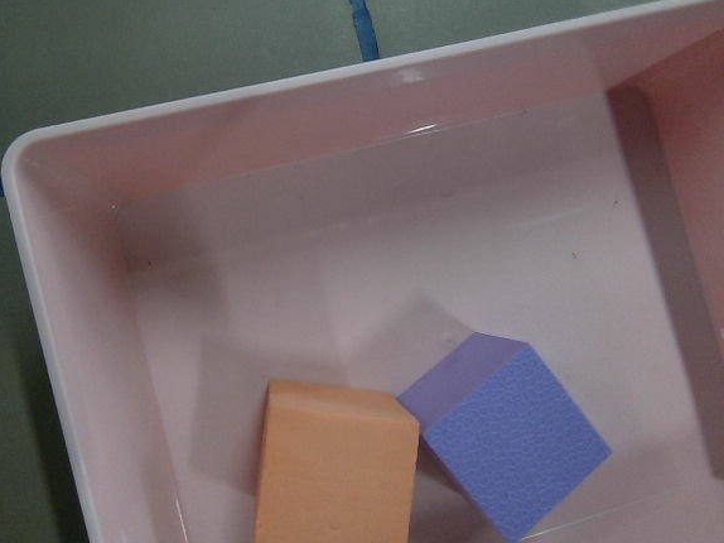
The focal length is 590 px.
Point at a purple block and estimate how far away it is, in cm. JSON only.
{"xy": [503, 428], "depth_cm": 25.2}
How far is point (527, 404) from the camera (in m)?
0.254
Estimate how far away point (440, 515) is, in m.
0.303
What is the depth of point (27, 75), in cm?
30.0
